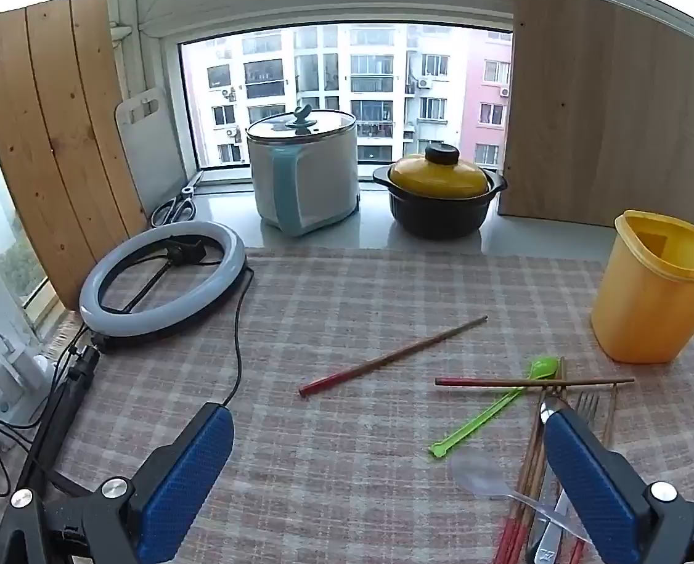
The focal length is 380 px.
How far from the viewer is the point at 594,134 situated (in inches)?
19.61

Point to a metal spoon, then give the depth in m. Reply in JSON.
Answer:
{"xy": [538, 530], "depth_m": 0.216}

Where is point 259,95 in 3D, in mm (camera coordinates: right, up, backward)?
(-176, 363, -667)

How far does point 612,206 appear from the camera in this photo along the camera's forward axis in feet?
1.820

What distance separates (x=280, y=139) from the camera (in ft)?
1.591

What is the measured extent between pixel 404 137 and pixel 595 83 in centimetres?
37.3

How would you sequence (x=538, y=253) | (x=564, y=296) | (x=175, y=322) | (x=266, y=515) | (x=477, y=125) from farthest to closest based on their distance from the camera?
(x=477, y=125)
(x=538, y=253)
(x=564, y=296)
(x=175, y=322)
(x=266, y=515)

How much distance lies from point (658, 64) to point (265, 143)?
0.665 meters

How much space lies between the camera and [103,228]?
514 mm

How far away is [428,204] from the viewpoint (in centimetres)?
49.5

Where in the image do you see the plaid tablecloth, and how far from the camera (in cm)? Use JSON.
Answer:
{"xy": [334, 498], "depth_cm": 26.3}

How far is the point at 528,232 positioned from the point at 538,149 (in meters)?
0.140

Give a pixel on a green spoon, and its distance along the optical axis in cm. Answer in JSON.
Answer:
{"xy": [543, 367], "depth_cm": 34.1}

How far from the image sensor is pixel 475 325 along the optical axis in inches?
15.80

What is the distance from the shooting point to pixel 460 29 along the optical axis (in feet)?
1.764

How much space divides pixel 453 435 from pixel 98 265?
529 mm

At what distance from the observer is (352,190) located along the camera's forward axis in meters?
0.584

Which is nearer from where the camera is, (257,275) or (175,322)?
(175,322)

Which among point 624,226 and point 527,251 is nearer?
point 624,226

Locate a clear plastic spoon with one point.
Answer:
[476,477]

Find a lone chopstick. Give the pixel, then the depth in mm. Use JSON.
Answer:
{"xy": [393, 357], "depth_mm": 370}

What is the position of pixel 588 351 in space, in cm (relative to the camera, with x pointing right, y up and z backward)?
(26.8, -7.6, -35.7)
